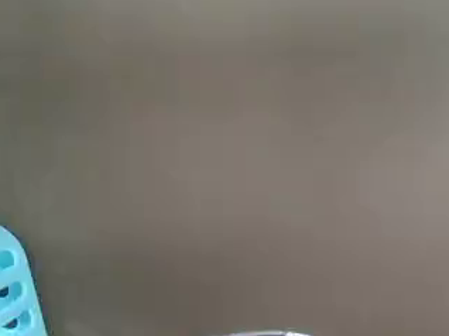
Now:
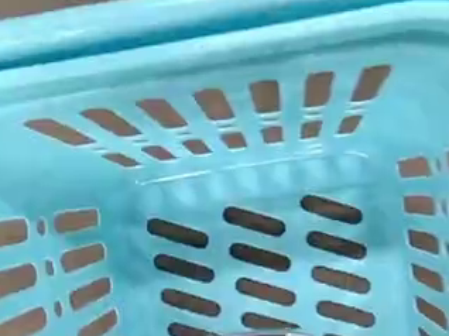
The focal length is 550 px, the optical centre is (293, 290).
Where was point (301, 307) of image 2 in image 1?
out of view
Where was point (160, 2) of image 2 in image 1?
out of view
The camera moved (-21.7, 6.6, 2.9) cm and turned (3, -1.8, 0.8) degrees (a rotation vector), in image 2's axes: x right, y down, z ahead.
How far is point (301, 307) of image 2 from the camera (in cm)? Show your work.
Match in image 1: out of view, so can't triangulate
Depth: about 34.1 cm
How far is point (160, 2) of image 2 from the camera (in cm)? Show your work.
Match in image 1: out of view, so can't triangulate
Depth: about 14.3 cm
